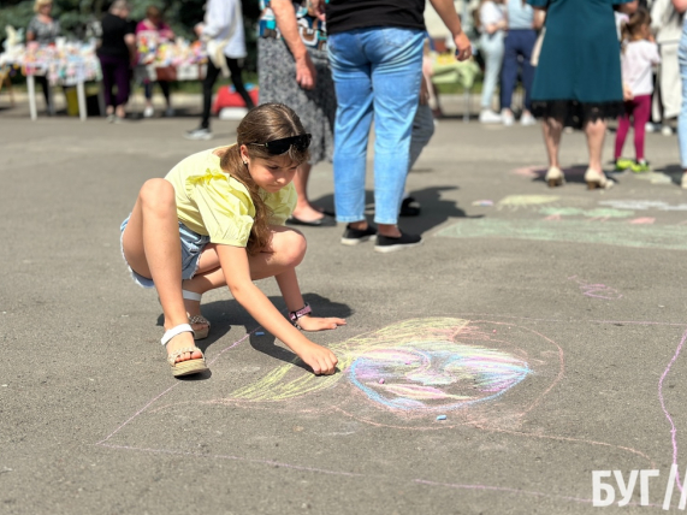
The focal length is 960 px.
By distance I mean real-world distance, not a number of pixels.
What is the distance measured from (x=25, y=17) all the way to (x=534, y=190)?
45.4 ft

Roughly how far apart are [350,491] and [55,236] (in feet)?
12.7

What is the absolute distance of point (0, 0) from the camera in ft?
65.1

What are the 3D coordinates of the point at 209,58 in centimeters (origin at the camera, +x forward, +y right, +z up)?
(1069, -149, 222)

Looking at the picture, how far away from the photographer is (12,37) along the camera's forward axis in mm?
13976

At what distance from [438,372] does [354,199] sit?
2.17 meters

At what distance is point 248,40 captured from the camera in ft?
60.4

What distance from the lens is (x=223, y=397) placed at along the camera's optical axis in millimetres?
3197

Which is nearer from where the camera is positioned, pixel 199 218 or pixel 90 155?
pixel 199 218

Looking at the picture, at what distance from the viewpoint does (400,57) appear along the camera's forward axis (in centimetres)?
513

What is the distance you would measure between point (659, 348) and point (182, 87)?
16.0m

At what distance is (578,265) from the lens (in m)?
4.90

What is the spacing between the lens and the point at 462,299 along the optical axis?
4.32m

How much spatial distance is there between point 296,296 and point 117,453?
4.13 feet

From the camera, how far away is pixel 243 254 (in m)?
3.33

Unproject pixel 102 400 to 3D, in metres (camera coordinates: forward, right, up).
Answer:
(3.19, -0.80, -0.48)

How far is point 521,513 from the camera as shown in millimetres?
2407

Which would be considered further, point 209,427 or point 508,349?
point 508,349

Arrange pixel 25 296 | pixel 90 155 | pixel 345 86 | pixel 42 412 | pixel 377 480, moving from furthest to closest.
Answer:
1. pixel 90 155
2. pixel 345 86
3. pixel 25 296
4. pixel 42 412
5. pixel 377 480

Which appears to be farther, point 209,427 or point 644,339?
point 644,339

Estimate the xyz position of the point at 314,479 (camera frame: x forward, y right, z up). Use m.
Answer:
(2.60, -0.08, -0.60)

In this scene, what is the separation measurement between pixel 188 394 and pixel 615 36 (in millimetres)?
4809

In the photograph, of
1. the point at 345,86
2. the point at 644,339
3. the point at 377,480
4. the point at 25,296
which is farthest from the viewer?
the point at 345,86
